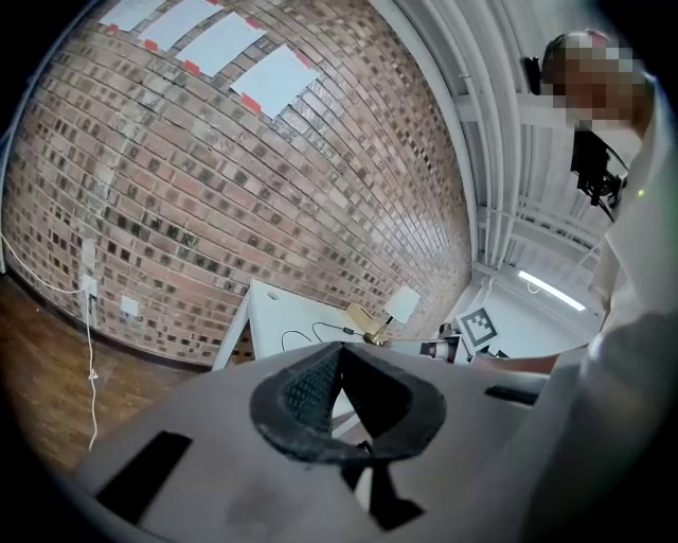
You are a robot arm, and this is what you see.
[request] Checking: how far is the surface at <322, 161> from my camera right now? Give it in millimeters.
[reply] around 612 mm
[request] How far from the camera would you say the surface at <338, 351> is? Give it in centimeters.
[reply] around 10.6 cm
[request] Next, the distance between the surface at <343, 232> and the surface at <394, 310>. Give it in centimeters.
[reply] around 48.9 cm
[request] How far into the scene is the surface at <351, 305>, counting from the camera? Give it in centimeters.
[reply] around 110.2 cm
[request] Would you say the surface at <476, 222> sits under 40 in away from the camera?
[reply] no
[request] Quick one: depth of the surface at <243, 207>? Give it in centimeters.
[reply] around 53.7 cm
